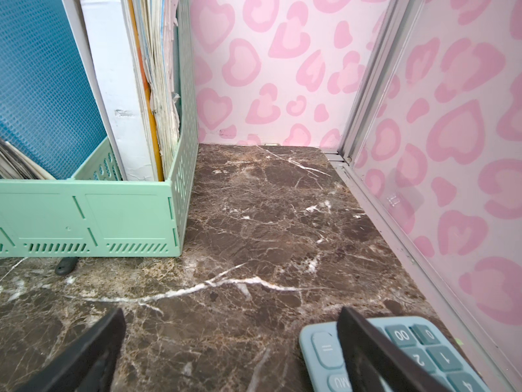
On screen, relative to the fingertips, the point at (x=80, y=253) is higher.
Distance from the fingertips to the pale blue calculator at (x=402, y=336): 167 mm.
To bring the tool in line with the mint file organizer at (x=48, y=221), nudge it left.
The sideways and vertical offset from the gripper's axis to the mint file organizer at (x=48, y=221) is 174 mm left and 24 mm down.
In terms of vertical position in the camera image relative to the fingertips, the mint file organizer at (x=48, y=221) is further up.
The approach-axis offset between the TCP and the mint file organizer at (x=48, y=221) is 112 mm.
